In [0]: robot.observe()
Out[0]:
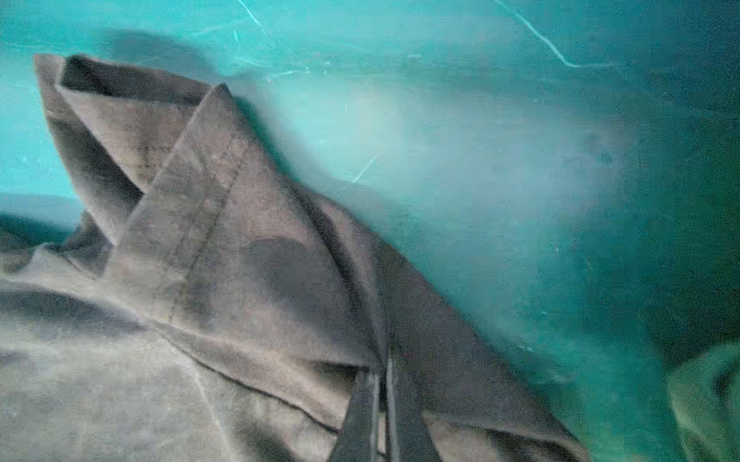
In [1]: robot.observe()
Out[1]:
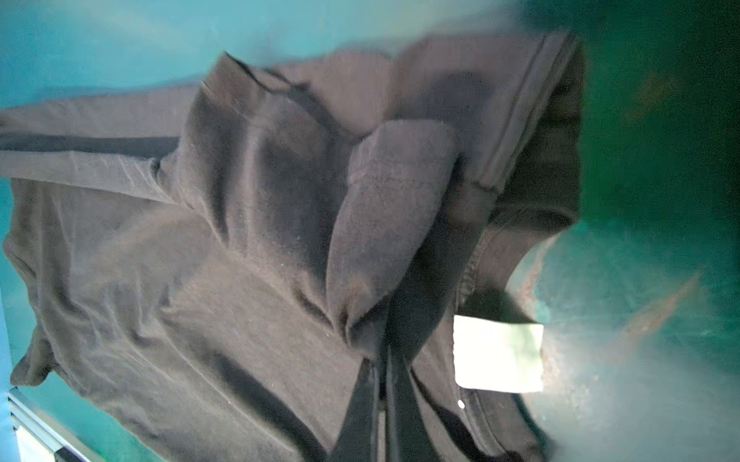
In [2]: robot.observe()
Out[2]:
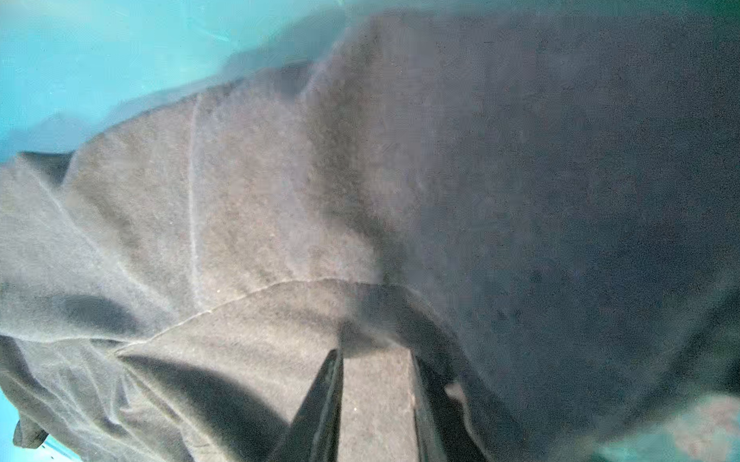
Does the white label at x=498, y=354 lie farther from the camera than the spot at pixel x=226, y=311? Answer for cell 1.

no

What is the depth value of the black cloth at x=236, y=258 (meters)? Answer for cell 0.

approx. 0.10 m

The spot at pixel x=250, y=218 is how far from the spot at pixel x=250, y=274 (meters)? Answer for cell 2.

approx. 0.02 m

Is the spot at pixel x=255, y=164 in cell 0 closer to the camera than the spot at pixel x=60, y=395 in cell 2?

yes

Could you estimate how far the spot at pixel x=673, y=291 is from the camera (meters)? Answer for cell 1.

approx. 0.12 m

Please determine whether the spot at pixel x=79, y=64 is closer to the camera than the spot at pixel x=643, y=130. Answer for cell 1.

no

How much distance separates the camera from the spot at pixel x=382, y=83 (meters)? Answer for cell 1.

approx. 0.14 m

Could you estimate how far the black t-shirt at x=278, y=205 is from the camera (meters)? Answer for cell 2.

approx. 0.09 m

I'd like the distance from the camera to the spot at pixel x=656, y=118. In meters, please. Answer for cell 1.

approx. 0.11 m

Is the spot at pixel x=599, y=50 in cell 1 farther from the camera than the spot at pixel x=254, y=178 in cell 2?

yes

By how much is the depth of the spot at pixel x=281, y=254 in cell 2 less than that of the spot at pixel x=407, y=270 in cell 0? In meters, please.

0.02 m

